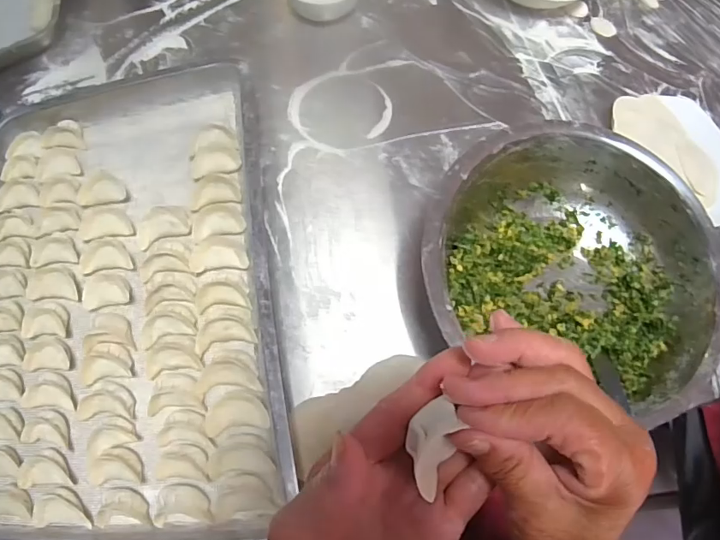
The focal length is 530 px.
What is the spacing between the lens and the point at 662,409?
357 mm

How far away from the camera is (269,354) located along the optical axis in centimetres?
40.9

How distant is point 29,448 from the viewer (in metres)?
0.41

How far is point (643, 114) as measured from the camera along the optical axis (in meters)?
0.54

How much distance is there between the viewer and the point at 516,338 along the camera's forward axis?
0.707 feet

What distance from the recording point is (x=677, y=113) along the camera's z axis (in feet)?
1.80

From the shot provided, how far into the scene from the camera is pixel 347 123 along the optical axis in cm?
55.9

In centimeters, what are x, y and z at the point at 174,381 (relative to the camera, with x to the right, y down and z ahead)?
(-15.8, 9.5, 42.1)

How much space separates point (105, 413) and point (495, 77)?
559 millimetres

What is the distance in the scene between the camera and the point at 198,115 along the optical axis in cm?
55.5

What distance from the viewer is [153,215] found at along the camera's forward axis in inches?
19.16

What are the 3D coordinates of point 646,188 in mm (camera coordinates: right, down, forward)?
(281, -79, 459)

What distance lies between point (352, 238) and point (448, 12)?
36.5 cm

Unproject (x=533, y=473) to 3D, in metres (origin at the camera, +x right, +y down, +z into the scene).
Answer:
(0.073, 0.087, 0.204)
